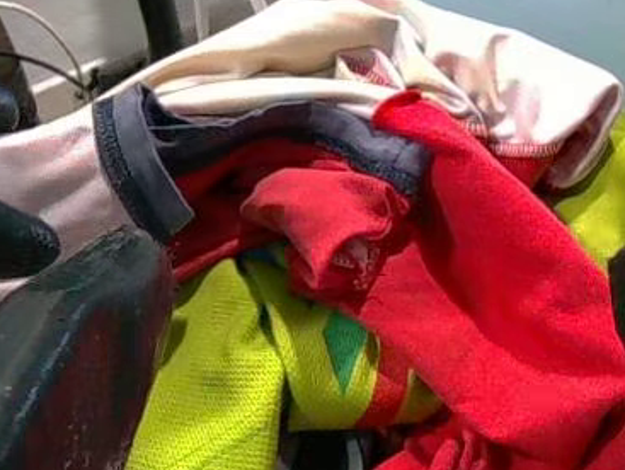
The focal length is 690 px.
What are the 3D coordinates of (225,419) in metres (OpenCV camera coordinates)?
(-0.029, 0.062, 0.233)

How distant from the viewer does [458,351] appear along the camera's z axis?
0.245m

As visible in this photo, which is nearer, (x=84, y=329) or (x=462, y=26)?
(x=84, y=329)

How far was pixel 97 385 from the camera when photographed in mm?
76

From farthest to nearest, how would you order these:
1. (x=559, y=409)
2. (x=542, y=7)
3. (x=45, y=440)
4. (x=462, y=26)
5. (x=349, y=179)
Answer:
(x=542, y=7) > (x=462, y=26) > (x=349, y=179) > (x=559, y=409) > (x=45, y=440)

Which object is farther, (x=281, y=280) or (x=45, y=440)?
(x=281, y=280)

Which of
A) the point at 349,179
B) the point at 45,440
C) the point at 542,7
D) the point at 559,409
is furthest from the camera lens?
the point at 542,7

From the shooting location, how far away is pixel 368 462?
25.3 cm

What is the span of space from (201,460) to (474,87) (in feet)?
0.656

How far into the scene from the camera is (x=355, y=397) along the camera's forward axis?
243mm

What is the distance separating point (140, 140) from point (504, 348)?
149 mm

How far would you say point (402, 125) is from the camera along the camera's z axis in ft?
0.881

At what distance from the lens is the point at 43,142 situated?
24.2cm

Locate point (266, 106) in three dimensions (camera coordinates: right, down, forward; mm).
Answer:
(-18, -52, 277)

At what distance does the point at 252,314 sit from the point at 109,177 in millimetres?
71

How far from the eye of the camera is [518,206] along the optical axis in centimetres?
24.6

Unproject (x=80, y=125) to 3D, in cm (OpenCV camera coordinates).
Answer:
(-8.2, -3.9, 24.5)

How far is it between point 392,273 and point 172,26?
0.619 m

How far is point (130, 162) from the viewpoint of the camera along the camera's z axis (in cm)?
24.1

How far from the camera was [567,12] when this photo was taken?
38.9 centimetres

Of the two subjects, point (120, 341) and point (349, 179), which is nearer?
point (120, 341)

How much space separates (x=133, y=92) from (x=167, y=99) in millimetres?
36

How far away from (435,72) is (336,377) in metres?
0.146
